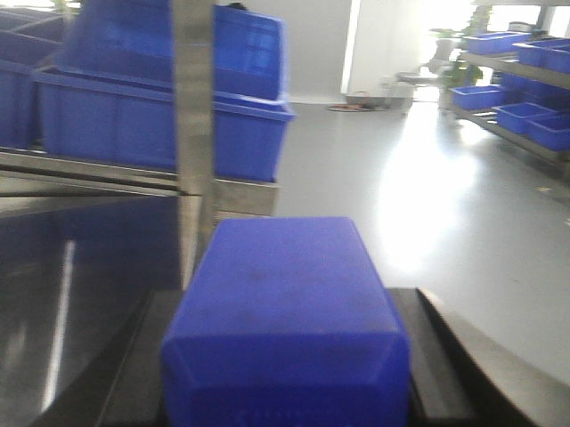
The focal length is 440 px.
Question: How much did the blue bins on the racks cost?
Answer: I can't tell from the photo.

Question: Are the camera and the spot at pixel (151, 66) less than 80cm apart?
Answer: no

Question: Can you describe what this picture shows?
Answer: A blue block-like object is held up close to the camera between dark gripper fingers, with metal racks of blue bins and a grey floor behind it.

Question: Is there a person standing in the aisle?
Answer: No, nobody is there.

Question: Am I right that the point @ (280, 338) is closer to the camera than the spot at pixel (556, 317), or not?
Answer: yes

